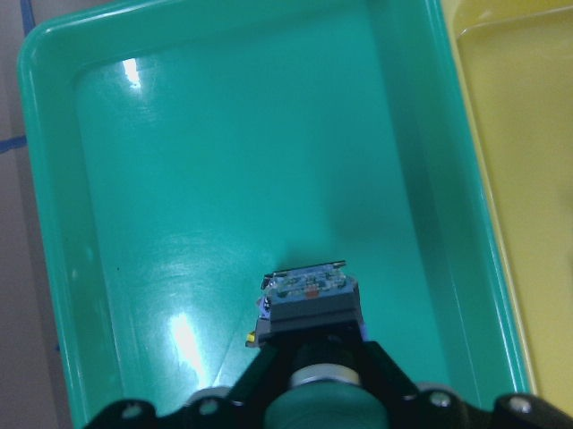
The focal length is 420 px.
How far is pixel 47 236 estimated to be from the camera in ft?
0.80

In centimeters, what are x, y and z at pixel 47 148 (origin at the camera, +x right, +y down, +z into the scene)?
(-14.4, -4.0, 25.0)

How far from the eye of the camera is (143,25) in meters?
0.26

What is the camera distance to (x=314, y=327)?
149mm

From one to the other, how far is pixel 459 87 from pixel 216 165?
0.15 m

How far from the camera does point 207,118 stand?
266 millimetres

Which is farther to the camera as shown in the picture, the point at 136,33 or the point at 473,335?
the point at 136,33

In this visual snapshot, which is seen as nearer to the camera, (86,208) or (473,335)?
(473,335)

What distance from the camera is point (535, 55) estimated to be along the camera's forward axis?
0.845 feet

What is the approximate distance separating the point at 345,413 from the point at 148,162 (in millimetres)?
207

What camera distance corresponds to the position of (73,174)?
26.2cm

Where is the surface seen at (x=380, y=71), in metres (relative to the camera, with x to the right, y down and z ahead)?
(0.058, -0.089, 0.260)

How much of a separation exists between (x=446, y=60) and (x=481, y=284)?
0.12 metres

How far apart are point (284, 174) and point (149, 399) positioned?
0.16 meters

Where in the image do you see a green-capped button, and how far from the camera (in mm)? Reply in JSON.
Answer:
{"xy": [310, 300], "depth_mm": 155}

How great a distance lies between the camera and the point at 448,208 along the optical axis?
0.24 m

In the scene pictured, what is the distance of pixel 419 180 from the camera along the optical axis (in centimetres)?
25.4
